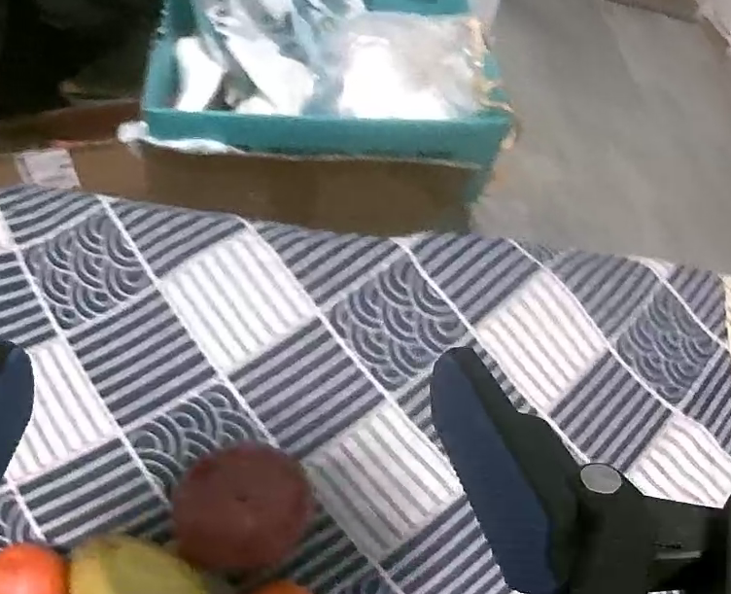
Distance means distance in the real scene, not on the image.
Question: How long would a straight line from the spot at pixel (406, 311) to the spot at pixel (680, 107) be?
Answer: I get 48.8 in.

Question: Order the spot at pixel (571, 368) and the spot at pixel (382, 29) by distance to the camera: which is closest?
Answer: The spot at pixel (571, 368) is nearer the lens.

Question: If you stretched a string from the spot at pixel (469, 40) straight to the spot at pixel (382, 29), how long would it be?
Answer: That's roughly 3.7 in.

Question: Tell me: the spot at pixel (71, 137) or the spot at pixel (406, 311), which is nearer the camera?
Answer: The spot at pixel (406, 311) is closest.

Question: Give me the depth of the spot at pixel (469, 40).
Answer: About 19.3 in.

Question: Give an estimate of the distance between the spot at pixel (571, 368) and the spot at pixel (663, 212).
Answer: The distance is about 32.5 in.

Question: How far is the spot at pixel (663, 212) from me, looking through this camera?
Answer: It's 42.1 in away.

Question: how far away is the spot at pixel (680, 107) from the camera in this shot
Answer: About 50.4 in from the camera.

